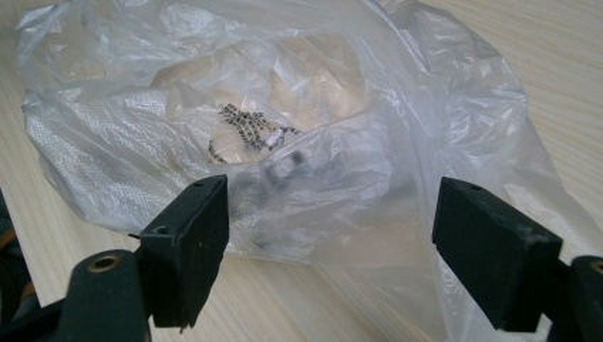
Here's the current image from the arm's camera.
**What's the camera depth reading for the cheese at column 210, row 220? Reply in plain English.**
This photo doesn't show any cheese.

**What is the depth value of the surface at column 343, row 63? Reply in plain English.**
The surface at column 343, row 63 sits about 0.252 meters away.

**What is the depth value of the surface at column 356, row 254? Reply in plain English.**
Maybe 0.155 meters.

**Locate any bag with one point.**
column 285, row 128

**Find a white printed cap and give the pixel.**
I don't see the white printed cap anywhere in the frame.

